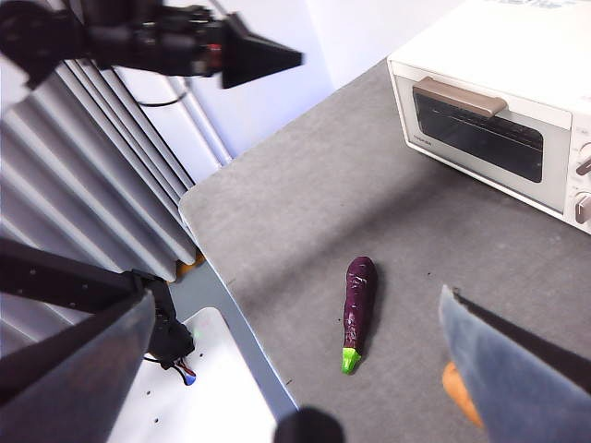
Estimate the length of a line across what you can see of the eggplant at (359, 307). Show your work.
Actual size ~ 15.1 cm
Edges: (355, 364), (363, 257)
Size in pixels = sqrt((363 - 355)**2 + (364 - 257)**2) = 107 px
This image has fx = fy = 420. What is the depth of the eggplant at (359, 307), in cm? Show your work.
Depth = focal length * actual size / size in pixels = 420 * 15.1 / 107 = 59.3 cm
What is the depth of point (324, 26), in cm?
142.0
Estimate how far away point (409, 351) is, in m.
0.09
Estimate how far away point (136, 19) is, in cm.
35.5
